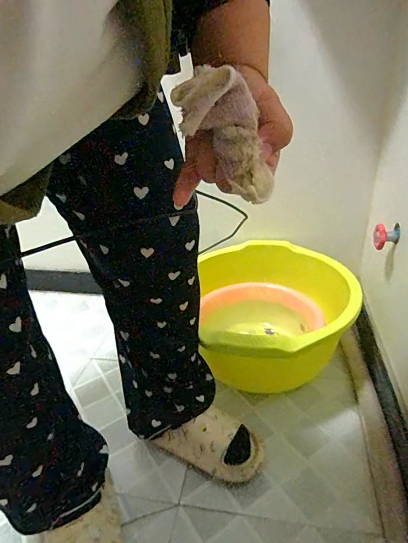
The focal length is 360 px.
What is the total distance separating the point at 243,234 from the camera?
3.374ft

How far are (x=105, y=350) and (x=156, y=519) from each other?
55.7 centimetres

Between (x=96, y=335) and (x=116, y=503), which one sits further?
(x=96, y=335)

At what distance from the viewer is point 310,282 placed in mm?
835

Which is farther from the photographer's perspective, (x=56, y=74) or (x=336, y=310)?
(x=336, y=310)

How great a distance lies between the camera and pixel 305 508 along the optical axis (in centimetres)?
55.6

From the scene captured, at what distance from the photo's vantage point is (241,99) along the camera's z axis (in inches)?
8.55

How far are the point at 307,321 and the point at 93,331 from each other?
610 mm

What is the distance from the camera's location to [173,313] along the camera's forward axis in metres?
0.516

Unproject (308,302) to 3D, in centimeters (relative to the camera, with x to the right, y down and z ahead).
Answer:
(24.4, 7.3, 84.1)

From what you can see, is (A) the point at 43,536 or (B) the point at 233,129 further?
(A) the point at 43,536

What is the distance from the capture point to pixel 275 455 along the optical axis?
640mm

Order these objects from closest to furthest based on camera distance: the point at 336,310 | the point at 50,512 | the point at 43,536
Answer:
the point at 50,512 → the point at 43,536 → the point at 336,310

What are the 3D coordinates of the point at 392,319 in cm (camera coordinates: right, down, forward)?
(42.1, 10.7, 80.3)

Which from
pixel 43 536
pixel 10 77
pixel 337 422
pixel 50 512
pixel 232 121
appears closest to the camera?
pixel 10 77

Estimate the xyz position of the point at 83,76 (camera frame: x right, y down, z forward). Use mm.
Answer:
(-66, -108, 199)

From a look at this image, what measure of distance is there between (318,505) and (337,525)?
35 millimetres

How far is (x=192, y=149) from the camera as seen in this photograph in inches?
11.17

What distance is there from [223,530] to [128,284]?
15.40 inches

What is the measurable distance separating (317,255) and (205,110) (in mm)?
686

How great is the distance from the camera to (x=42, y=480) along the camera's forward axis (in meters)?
0.459

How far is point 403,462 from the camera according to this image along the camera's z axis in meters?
0.568

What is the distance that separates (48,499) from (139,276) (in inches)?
12.28
